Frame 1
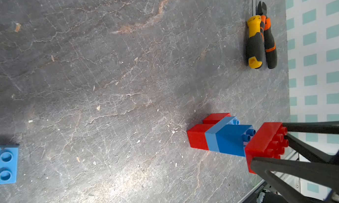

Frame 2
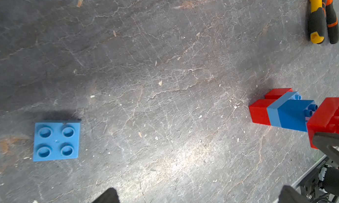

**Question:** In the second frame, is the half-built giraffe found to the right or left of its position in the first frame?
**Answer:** right

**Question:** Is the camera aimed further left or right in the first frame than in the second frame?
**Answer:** right

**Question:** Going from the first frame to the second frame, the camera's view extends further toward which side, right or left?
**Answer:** left

